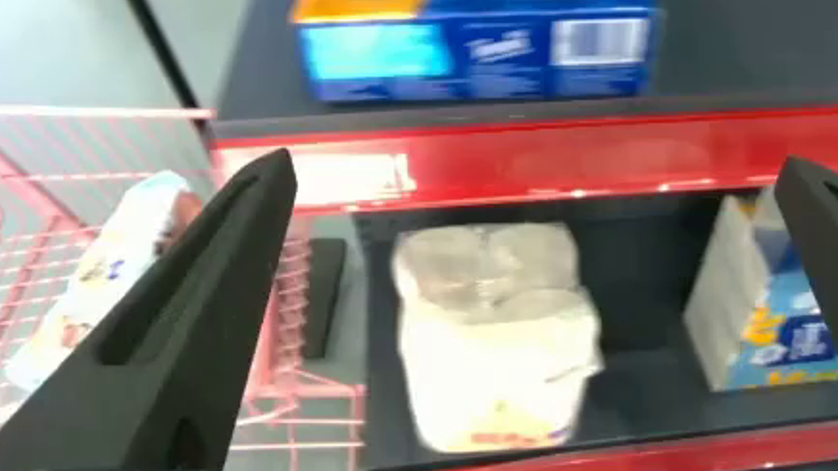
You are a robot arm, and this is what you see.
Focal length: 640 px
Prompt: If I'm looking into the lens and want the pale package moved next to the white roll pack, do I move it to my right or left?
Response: Left

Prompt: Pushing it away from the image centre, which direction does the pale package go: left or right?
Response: Left

